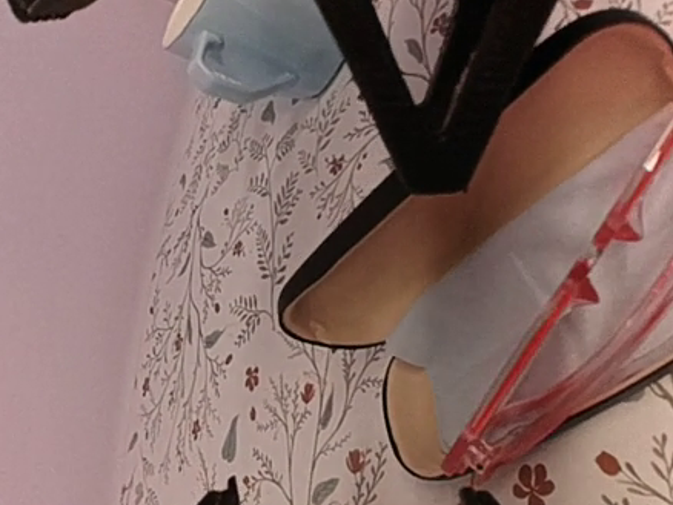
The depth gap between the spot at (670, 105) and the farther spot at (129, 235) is 427 mm.
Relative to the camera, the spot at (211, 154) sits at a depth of 498 mm.
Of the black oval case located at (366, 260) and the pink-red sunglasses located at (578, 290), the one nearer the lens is the pink-red sunglasses.
